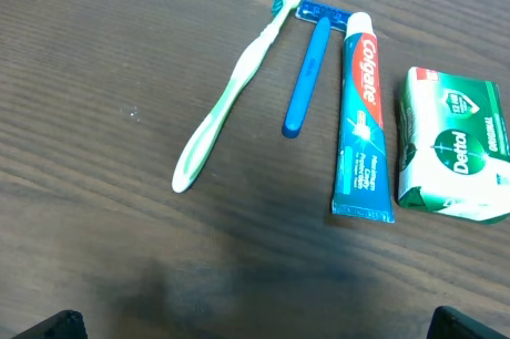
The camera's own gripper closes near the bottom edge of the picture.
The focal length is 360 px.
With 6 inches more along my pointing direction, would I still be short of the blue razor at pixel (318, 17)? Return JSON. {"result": true}
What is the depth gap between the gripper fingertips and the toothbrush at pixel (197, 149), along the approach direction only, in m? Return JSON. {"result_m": 0.112}
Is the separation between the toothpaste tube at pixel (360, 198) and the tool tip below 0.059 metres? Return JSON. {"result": false}
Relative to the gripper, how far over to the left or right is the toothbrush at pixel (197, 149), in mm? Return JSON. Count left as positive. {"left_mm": 26}
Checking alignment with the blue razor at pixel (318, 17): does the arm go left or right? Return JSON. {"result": "right"}
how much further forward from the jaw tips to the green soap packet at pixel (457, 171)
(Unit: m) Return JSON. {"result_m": 0.100}
